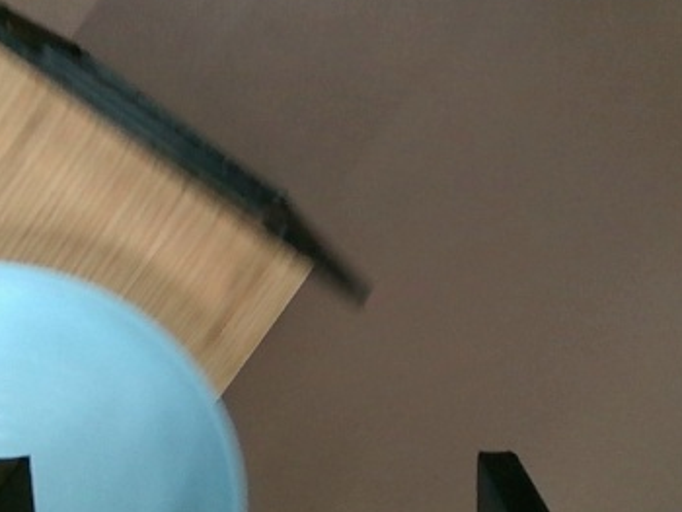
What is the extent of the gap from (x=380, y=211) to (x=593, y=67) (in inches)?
6.21

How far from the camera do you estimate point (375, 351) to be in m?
0.473

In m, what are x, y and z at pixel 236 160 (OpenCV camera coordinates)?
(-0.061, -0.056, 0.436)

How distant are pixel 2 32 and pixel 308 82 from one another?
204 mm

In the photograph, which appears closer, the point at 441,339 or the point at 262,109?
the point at 262,109

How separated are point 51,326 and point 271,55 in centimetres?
22.5

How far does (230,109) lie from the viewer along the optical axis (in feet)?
1.413

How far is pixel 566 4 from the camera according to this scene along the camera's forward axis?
1.476 feet

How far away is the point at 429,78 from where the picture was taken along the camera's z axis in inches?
17.56

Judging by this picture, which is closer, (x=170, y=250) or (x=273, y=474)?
(x=170, y=250)

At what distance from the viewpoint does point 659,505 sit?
20.68 inches

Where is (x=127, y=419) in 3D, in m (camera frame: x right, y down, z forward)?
(-0.078, 0.059, 0.276)

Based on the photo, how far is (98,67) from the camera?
16.17 inches

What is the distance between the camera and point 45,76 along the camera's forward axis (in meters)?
0.266

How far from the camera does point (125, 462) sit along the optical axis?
0.278 meters

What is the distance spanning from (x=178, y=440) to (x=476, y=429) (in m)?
0.264

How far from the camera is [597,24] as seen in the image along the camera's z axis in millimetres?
455

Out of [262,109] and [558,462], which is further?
[558,462]

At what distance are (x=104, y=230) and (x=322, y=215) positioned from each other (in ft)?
0.626

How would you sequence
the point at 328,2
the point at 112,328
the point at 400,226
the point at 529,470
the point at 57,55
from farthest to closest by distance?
the point at 529,470 → the point at 400,226 → the point at 328,2 → the point at 57,55 → the point at 112,328

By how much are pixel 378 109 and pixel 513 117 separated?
3.29 inches

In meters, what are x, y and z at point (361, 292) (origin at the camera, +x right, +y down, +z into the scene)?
(0.012, 0.022, 0.464)

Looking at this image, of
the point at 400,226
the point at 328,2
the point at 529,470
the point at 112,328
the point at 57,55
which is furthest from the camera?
the point at 529,470
